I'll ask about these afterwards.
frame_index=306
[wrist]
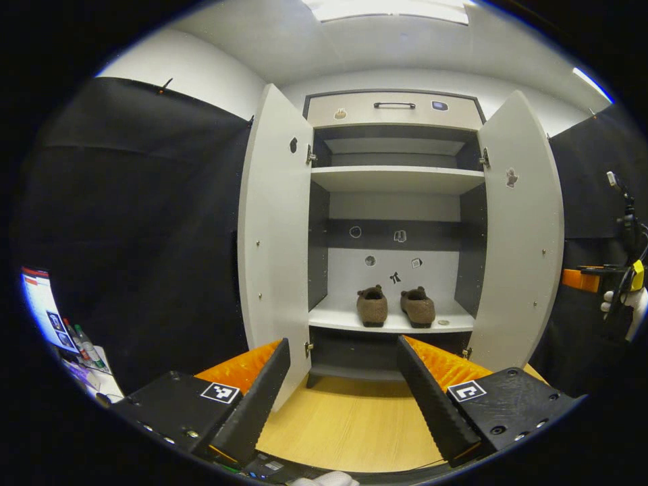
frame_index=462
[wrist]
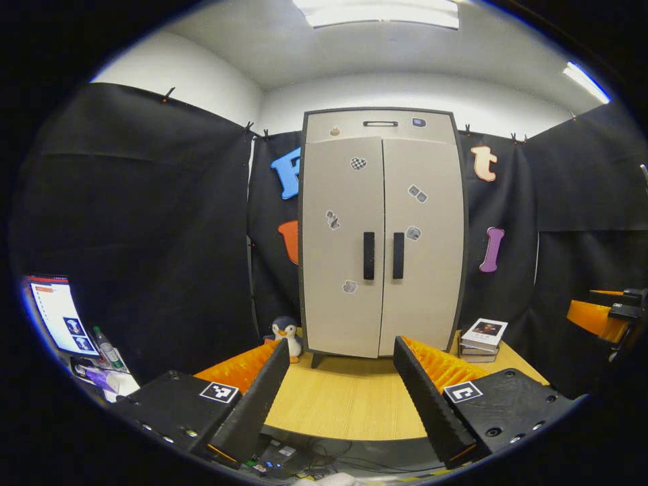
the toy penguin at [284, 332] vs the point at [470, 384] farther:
the toy penguin at [284, 332]
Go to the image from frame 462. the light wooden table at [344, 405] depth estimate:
47.2 centimetres
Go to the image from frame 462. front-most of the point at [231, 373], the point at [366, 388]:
the point at [231, 373]
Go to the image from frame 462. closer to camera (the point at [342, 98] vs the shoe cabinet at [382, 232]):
the shoe cabinet at [382, 232]
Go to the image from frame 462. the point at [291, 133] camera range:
123.6 centimetres
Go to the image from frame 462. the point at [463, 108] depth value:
105.1 centimetres
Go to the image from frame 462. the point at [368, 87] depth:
133.7 centimetres
